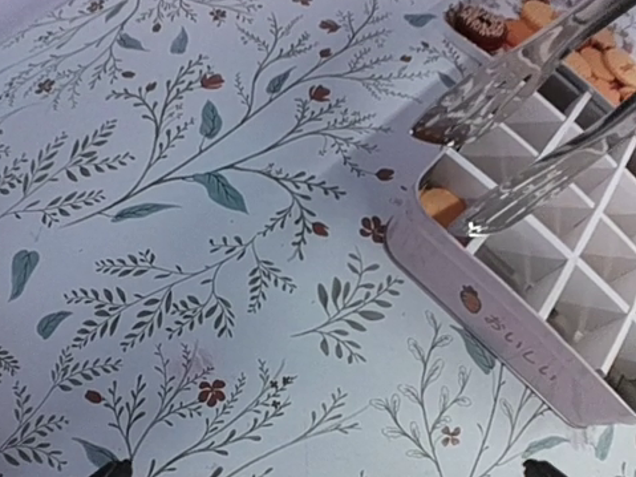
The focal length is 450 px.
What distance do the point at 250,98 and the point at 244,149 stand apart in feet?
0.137

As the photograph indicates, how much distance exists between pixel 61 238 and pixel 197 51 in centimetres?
16.3

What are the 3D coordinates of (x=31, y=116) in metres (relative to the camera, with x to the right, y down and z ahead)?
(-0.202, -0.088, 0.269)

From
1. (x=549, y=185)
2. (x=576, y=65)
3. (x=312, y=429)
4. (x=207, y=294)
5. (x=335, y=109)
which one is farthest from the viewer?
(x=576, y=65)

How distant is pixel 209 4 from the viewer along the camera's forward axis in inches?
12.85

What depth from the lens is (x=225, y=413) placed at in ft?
0.693

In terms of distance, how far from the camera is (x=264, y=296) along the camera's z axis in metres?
0.238

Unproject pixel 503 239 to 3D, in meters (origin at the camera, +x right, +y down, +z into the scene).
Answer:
(0.098, 0.000, 0.226)

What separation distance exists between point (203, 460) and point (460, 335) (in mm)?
153

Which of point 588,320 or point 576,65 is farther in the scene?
point 576,65

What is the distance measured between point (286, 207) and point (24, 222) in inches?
6.41

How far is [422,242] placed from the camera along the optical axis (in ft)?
0.719

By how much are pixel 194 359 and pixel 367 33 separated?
0.267 m

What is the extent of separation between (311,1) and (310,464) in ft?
1.097

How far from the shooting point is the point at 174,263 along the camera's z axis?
240 millimetres

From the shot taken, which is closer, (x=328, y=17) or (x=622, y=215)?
(x=622, y=215)

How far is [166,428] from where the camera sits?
0.671ft

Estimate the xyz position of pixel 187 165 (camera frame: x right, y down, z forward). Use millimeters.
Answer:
(-79, -45, 265)

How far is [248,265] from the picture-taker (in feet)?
0.802

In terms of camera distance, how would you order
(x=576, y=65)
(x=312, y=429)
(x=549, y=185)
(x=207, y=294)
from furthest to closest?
(x=576, y=65)
(x=207, y=294)
(x=312, y=429)
(x=549, y=185)

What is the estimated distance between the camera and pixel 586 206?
229mm

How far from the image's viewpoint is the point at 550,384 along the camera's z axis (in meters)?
0.217
